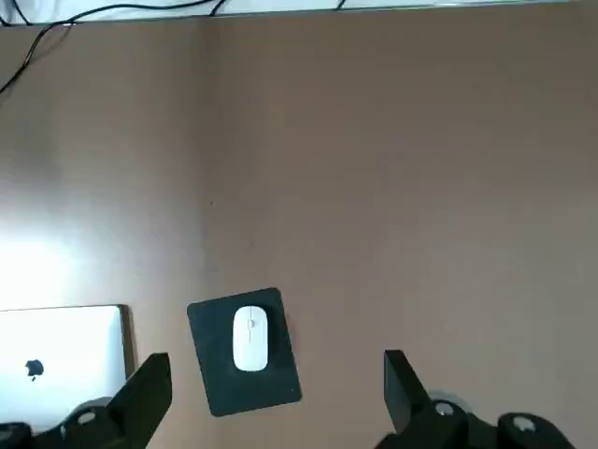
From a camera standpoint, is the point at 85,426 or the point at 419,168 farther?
the point at 419,168

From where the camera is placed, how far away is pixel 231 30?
0.584 metres

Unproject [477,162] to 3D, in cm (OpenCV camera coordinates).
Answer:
(29.7, -10.7, 60.1)

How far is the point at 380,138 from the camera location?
59.7 centimetres

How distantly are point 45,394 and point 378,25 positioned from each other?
0.838 meters

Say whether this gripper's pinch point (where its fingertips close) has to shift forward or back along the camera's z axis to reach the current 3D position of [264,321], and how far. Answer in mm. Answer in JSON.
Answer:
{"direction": "forward", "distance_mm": 444}

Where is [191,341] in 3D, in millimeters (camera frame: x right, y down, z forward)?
(-188, 200, 623)

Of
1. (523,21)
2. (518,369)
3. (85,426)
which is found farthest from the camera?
(518,369)

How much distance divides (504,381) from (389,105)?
1.696ft

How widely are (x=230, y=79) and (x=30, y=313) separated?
1.707 ft

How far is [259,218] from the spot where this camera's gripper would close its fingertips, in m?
0.460

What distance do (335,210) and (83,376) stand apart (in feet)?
1.702

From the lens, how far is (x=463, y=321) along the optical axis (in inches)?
24.44

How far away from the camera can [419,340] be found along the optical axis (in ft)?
2.044

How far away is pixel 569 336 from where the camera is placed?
0.623 metres

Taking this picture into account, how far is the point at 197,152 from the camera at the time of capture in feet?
1.965

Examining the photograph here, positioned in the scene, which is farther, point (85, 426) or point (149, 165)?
point (149, 165)

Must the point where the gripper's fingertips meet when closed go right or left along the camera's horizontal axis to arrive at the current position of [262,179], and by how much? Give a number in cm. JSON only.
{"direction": "left", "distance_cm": 5.5}

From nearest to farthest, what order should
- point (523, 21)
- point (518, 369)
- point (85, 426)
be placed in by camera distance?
1. point (85, 426)
2. point (523, 21)
3. point (518, 369)

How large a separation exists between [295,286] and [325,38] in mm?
411

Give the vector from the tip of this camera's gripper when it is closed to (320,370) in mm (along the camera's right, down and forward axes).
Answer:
(43, 197, 472)

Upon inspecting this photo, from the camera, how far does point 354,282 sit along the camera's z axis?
615 millimetres

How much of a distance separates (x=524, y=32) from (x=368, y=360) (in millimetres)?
604

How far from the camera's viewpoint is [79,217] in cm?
60.6

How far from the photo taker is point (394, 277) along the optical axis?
0.615m

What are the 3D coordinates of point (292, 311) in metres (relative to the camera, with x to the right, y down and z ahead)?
(-0.012, 0.145, 0.619)
